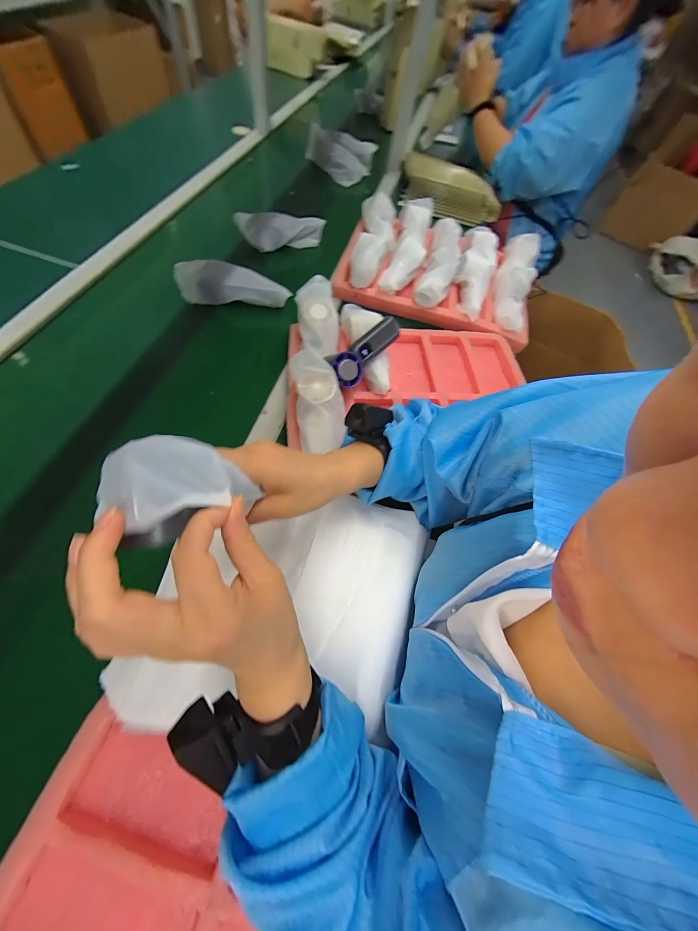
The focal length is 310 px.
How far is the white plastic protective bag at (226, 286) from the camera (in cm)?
61.0
